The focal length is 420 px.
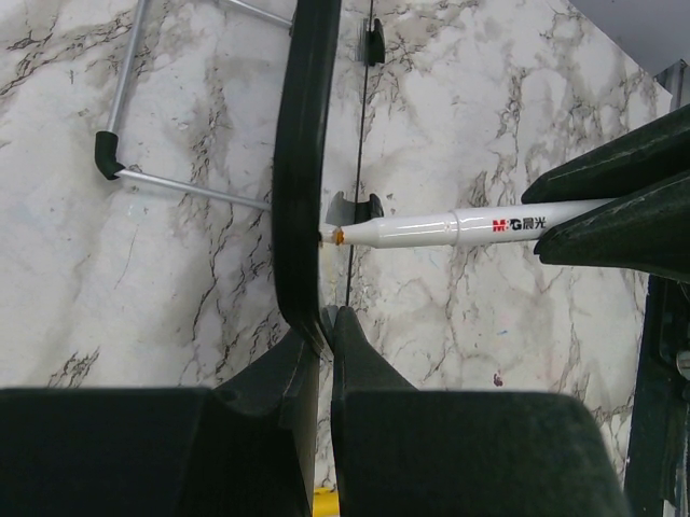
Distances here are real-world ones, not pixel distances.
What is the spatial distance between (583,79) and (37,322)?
528 millimetres

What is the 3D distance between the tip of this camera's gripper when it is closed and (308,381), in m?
0.059

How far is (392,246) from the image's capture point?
0.355 ft

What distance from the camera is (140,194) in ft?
0.779

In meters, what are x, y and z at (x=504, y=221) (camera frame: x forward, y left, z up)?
(0.108, -0.040, 0.011)

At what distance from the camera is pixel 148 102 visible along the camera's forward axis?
0.828 ft

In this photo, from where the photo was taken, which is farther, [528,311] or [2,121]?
[528,311]

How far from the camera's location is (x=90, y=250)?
220 mm

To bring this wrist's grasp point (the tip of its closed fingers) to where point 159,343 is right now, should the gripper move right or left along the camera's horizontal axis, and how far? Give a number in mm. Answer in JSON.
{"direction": "left", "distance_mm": 93}

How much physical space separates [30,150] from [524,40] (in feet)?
1.438

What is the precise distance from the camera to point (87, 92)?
24.0 centimetres

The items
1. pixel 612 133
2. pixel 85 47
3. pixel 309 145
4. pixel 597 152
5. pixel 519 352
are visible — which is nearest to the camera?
pixel 309 145

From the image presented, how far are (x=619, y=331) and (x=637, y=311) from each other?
1.43 inches

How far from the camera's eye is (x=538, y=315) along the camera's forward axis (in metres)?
0.337

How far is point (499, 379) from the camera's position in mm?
305

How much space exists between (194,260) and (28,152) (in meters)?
0.101

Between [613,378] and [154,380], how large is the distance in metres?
0.353

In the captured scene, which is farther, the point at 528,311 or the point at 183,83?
the point at 528,311

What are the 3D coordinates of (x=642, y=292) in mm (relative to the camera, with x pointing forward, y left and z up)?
(397, -279, -27)

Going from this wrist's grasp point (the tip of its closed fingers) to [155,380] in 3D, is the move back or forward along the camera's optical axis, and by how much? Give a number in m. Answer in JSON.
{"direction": "forward", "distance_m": 0.068}

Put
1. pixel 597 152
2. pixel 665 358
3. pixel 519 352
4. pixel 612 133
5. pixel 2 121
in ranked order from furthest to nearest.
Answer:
1. pixel 612 133
2. pixel 665 358
3. pixel 519 352
4. pixel 2 121
5. pixel 597 152

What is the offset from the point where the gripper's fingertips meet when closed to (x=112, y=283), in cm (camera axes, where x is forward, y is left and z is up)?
(7.1, 11.7, 0.8)

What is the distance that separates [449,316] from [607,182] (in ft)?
0.648

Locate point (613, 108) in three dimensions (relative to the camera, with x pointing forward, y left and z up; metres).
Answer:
(0.462, -0.294, 0.172)

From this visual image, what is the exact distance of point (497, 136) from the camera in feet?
1.220

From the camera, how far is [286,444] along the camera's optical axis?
0.198 feet
